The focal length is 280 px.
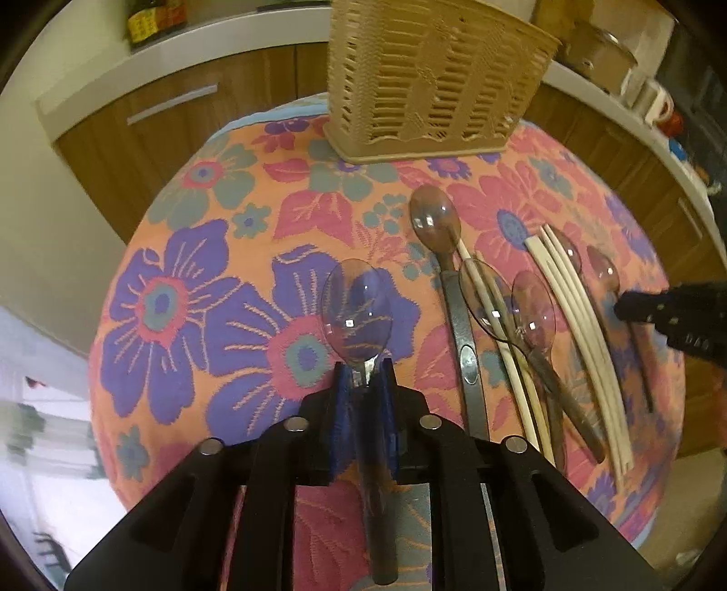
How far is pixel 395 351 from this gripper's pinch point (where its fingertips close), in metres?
0.021

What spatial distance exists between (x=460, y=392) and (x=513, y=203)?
0.539ft

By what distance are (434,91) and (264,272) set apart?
169 millimetres

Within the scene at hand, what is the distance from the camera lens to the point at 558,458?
116 mm

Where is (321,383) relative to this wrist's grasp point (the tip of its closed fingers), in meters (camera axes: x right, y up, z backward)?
(-0.019, -0.004, 0.002)

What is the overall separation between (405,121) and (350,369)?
0.174m

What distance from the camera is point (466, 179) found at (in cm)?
20.4

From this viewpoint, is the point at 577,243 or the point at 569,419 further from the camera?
the point at 577,243

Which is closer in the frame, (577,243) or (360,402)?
(360,402)

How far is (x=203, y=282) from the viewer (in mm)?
142

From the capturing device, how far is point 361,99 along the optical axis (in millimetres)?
148

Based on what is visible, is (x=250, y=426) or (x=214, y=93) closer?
(x=250, y=426)

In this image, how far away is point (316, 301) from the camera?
14.5cm

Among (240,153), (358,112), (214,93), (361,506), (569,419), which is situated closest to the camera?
(361,506)

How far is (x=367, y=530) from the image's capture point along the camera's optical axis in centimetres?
9.9

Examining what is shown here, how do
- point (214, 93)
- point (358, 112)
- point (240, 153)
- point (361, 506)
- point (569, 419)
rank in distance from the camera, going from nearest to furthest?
1. point (361, 506)
2. point (569, 419)
3. point (358, 112)
4. point (240, 153)
5. point (214, 93)

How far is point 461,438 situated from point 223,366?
113mm

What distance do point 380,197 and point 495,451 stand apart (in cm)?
16.5

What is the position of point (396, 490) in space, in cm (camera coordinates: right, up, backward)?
(1.6, -8.9, -10.9)

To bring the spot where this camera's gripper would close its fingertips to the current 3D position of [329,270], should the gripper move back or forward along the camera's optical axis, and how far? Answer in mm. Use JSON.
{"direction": "forward", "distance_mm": 23}

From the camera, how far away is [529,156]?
0.803 ft

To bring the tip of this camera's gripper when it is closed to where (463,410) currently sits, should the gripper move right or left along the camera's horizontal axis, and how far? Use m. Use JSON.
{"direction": "right", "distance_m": 0.052}

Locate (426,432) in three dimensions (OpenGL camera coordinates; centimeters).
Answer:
(1.8, -3.7, -7.2)

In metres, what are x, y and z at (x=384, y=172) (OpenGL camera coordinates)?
(0.016, 0.097, -0.194)

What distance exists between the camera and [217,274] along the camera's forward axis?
0.145 metres

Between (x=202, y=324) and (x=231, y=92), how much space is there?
33.1 cm

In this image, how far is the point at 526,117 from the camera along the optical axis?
0.392m
